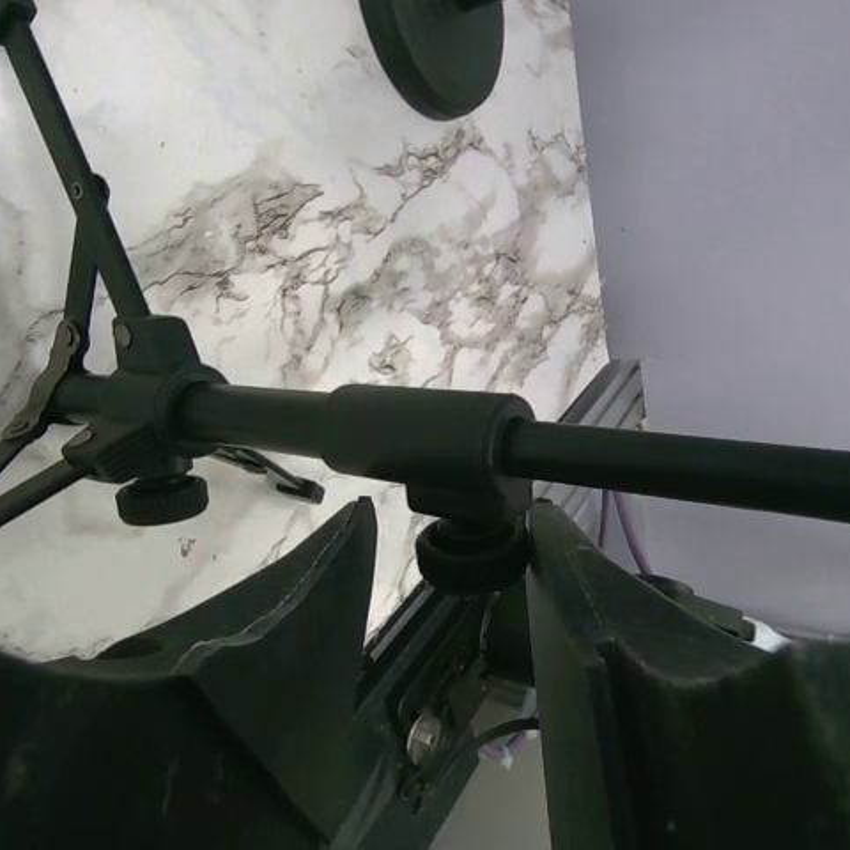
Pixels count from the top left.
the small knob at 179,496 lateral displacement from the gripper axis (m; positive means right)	-0.070
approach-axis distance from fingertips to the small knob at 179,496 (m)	0.018
